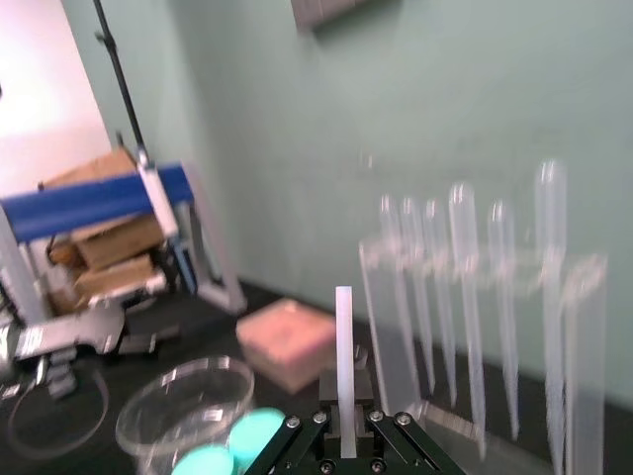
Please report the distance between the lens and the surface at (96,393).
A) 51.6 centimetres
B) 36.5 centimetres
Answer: A
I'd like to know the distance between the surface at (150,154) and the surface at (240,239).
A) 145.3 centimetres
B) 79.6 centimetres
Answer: B
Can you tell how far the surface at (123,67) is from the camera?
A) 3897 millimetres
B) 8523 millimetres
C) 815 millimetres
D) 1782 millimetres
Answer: D
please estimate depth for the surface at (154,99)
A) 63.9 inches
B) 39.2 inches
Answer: A
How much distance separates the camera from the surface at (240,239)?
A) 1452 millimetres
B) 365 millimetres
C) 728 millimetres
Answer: A
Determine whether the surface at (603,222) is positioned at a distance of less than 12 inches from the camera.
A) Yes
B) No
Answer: B
